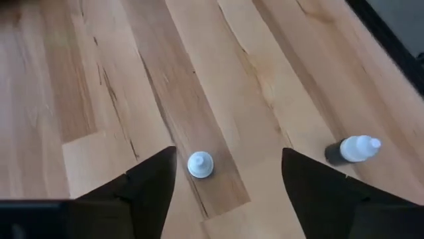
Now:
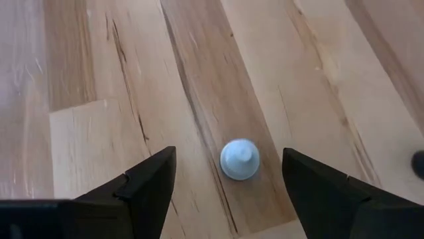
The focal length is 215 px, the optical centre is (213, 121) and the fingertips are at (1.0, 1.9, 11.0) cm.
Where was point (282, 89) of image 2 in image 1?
[233, 110]
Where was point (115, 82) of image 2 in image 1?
[110, 117]
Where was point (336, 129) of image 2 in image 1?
[272, 136]
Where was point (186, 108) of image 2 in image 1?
[164, 131]
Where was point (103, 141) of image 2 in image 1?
[105, 161]
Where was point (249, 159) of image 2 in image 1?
[202, 163]
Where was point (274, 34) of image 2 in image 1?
[225, 69]
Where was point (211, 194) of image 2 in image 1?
[186, 190]
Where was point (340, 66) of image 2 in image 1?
[274, 88]
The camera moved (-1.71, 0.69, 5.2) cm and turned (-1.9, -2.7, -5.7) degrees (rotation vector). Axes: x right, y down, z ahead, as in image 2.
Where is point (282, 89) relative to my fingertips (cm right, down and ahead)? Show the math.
In image 1: (233, 110)
Lens distortion: small
Corrected for the turn = (233, 110) rotated by (1.9, 2.7, 5.7) degrees = (245, 105)
Disparity in x = 245 - 282 = -37 px
Pixels from centre = 245 - 213 = 32 px
Depth = (focal length * move right - pixels from centre * move ahead) / disparity = (215 * (-1.71) - 32 * 5.2) / (-37) = (-367.65 - 166.4) / (-37) = -534.05 / (-37) = 14.4 cm
Right of the camera = (x - centre x) * depth / focal length = (282 - 213) * 14.4 / 215 = 4.6 cm
Down from the camera = (y - centre y) * depth / focal length = (89 - 121) * 14.4 / 215 = -2.1 cm
From the fingertips = (right, down, depth) - fingertips = (4.6, -2.1, 14.4) - (1.0, 1.9, 11.0) = (3.6, -4.0, 3.4) cm
Is that point where the fingertips would close? no
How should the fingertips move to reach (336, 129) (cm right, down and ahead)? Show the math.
In image 1: (272, 136)
Lens distortion: small
Corrected for the turn = (272, 136) rotated by (1.9, 2.7, 5.7) degrees = (281, 135)
Disparity in x = 281 - 336 = -55 px
Pixels from centre = 281 - 213 = 68 px
Depth = (focal length * move right - pixels from centre * move ahead) / disparity = (215 * (-1.71) - 68 * 5.2) / (-55) = (-367.65 - 353.6) / (-55) = -721.25 / (-55) = 13.1 cm
Right of the camera = (x - centre x) * depth / focal length = (336 - 213) * 13.1 / 215 = 7.5 cm
Down from the camera = (y - centre y) * depth / focal length = (129 - 121) * 13.1 / 215 = 0.5 cm
From the fingertips = (right, down, depth) - fingertips = (7.5, 0.5, 13.1) - (1.0, 1.9, 11.0) = (6.5, -1.4, 2.1) cm
Is that point where the fingertips would close? no
